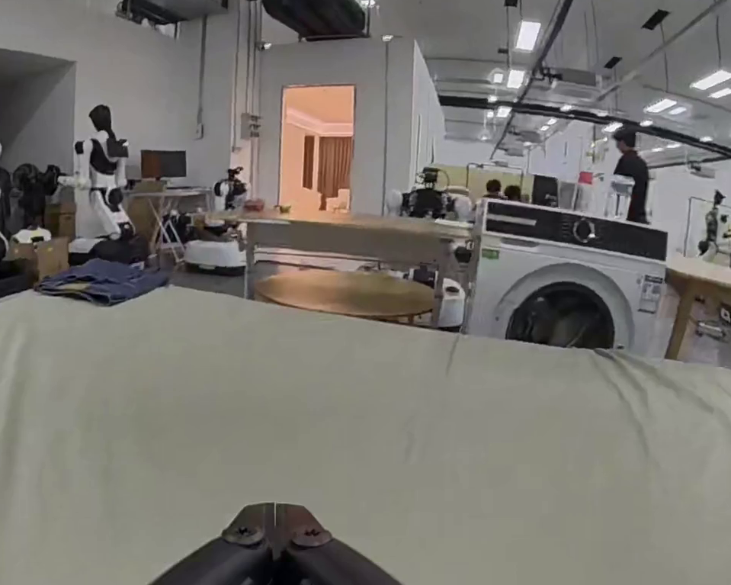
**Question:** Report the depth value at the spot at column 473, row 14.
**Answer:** 7.33 metres

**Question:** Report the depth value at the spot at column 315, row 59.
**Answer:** 5.94 metres

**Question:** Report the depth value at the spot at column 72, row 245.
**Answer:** 3.17 metres

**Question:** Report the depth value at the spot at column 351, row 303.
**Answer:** 1.57 metres

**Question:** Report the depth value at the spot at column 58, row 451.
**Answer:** 0.34 metres

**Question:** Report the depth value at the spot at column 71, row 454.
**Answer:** 0.34 metres

